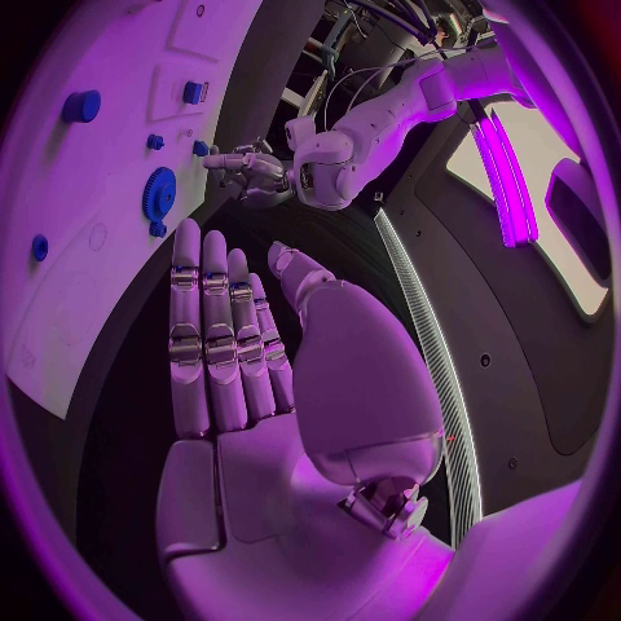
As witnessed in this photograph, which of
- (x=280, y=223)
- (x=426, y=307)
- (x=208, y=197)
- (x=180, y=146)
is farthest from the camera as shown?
(x=426, y=307)

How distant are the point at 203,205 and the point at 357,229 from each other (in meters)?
2.250

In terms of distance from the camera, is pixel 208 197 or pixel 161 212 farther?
pixel 208 197

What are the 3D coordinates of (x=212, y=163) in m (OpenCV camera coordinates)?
(-0.149, -0.187, 0.216)

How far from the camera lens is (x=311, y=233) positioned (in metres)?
1.506

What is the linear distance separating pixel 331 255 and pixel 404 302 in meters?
1.129

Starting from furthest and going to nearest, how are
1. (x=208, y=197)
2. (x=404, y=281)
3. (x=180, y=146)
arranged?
(x=404, y=281)
(x=208, y=197)
(x=180, y=146)

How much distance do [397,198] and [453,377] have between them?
99.36 inches

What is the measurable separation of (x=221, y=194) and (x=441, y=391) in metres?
1.886

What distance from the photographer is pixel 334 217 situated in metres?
1.985

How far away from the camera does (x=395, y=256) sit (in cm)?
237.7

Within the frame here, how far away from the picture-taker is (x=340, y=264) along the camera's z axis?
153.5 centimetres

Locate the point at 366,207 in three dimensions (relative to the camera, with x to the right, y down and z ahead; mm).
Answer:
(1170, -1582, 3015)

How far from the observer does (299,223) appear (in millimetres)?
1483

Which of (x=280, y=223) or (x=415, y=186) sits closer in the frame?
(x=280, y=223)

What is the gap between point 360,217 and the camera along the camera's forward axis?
2608 mm

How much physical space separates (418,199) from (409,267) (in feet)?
3.008

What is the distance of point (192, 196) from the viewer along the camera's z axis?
10.25 inches

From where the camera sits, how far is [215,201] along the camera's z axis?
390mm

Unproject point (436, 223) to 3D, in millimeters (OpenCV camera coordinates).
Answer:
(1643, -875, 1717)

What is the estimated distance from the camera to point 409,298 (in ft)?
6.391

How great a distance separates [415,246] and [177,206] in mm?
2524

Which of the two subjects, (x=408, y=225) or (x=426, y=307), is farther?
(x=408, y=225)
